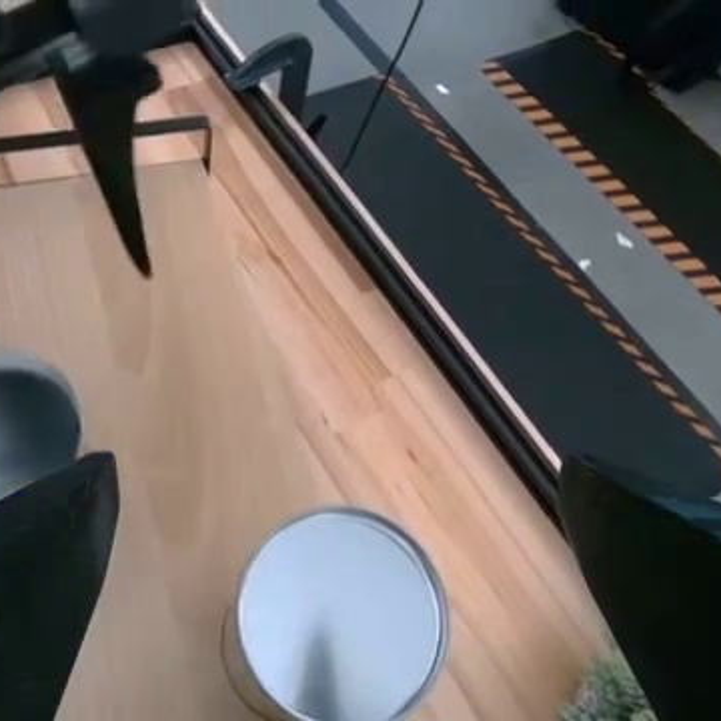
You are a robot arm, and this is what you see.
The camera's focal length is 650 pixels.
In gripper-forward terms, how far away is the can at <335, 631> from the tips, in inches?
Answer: Around 2.6 in forward.
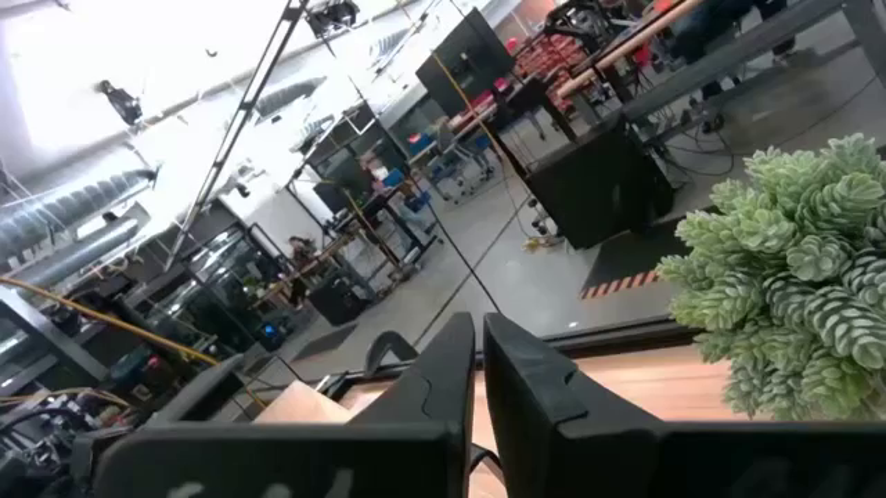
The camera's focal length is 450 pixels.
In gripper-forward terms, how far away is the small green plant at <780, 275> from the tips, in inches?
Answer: Around 3.4 in forward.
